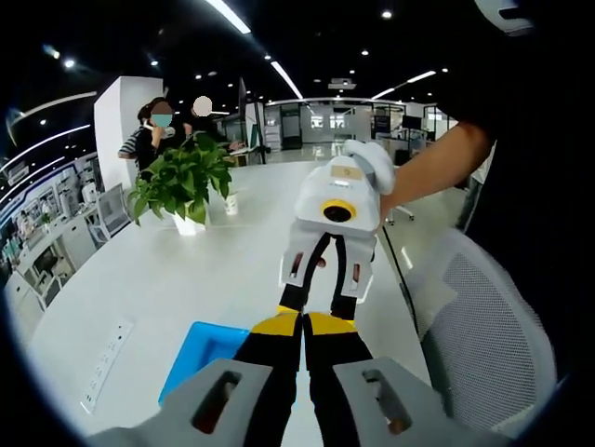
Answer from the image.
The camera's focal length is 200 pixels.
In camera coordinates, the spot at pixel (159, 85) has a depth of 214 centimetres.
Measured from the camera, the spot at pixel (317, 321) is 10 centimetres away.
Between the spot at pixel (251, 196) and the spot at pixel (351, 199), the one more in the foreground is the spot at pixel (351, 199).
